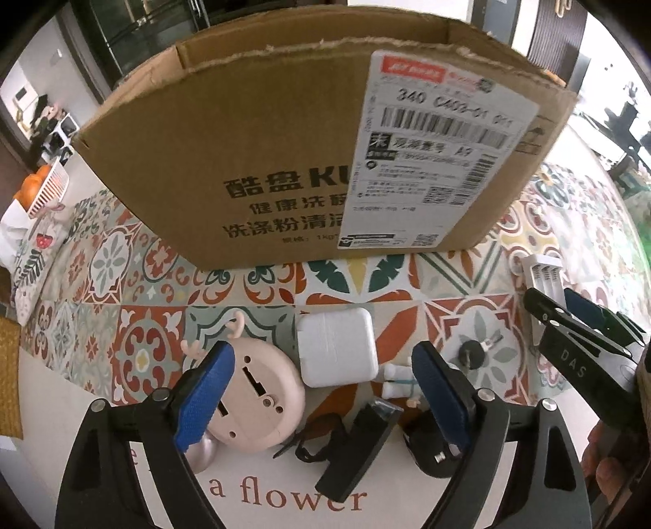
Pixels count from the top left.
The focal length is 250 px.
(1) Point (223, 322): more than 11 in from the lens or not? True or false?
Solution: False
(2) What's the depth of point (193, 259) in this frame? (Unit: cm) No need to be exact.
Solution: Approximately 17 cm
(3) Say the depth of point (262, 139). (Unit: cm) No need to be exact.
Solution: Approximately 8 cm
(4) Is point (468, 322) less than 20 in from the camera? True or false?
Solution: True
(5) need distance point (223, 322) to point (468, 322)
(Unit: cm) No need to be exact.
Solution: Approximately 18 cm
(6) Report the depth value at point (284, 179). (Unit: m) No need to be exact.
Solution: Approximately 0.10 m
